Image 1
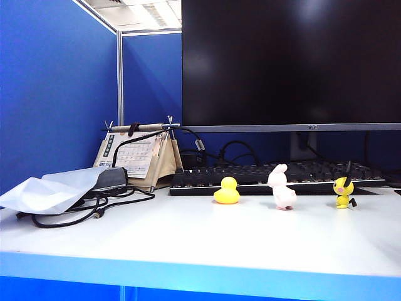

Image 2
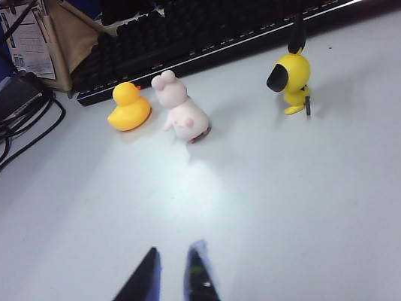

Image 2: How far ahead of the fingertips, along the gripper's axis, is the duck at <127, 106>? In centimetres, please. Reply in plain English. Projected onto the approach axis, the distance from the fingertips to the duck at <127, 106> comes to 26 cm.
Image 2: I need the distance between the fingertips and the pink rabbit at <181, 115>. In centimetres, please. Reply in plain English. The Euclidean distance from the gripper fingertips to the pink rabbit at <181, 115> is 22 cm.
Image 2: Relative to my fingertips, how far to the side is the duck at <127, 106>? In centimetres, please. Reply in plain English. Laterally, the duck at <127, 106> lies away from the gripper tips by 8 cm left.
